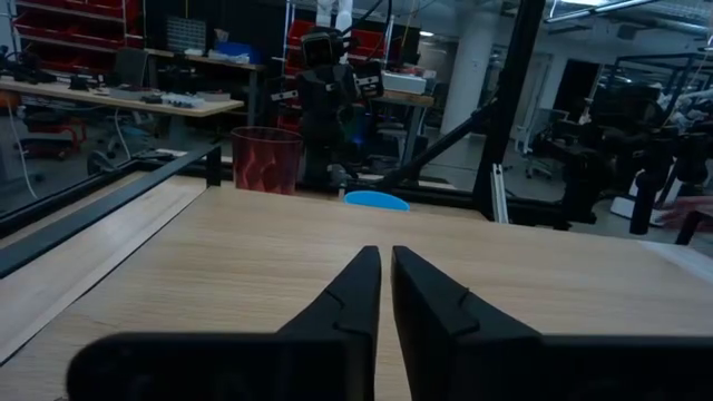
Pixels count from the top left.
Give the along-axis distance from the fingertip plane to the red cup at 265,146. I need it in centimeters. Measured along the approach axis, the fingertips are short of the red cup at 265,146 by 33.2 cm.
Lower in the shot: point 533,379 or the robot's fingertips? Point 533,379 is lower in the shot.
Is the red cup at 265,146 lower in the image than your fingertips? No.
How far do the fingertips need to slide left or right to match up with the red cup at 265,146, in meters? The lateral offset of the red cup at 265,146 from the gripper fingertips is 0.123 m to the left.
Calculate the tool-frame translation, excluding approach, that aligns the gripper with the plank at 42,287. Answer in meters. In the end effector's frame, pointing the fingers straight at the plank at 42,287 calls for a shift of 0.335 m to the left and 0.151 m down.
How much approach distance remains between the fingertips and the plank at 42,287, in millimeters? The fingertips would draw even with the plank at 42,287 after a forward move of 217 mm.
